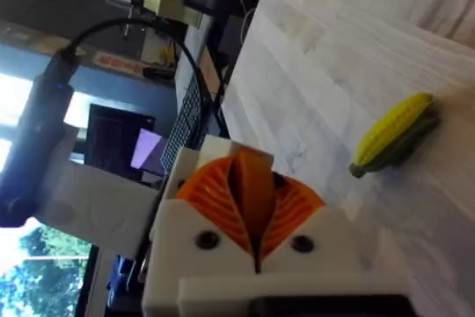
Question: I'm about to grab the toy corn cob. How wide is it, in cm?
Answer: 4.0 cm.

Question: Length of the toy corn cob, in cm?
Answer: 9.4 cm.

